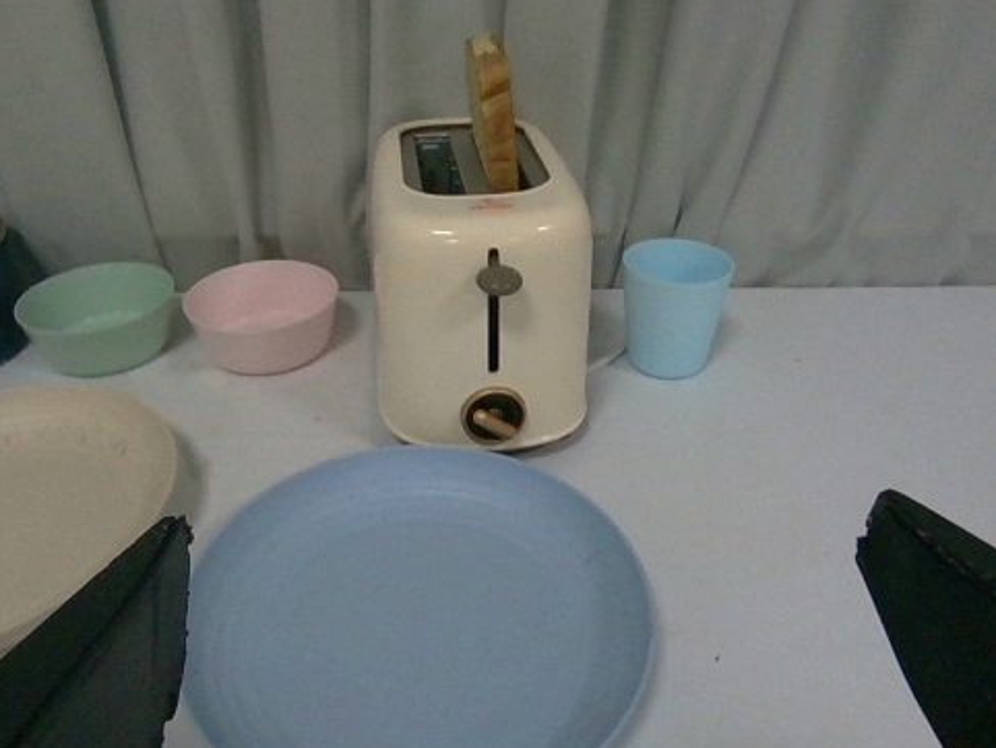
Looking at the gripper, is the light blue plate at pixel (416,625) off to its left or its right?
left
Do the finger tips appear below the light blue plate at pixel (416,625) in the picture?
no
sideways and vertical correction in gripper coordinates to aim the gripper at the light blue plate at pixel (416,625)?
0.5 inches to the left and 10.1 inches down
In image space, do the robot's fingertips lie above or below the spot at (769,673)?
above
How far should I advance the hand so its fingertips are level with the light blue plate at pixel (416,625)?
8.0 inches
